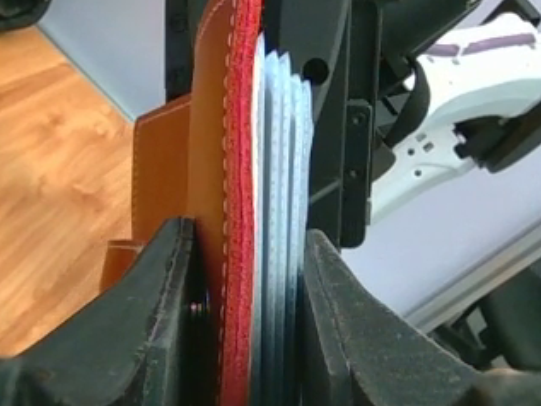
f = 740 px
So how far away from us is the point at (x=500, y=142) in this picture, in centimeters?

About 57.2 cm.

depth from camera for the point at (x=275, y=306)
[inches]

Somewhere near 4.6 in.

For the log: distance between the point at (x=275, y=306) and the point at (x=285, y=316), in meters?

Around 0.003 m.

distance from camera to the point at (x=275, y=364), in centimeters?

The camera is 11.5 cm from the point at (x=275, y=364).

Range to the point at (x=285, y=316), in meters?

About 0.119 m.

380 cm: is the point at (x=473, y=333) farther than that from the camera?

nope

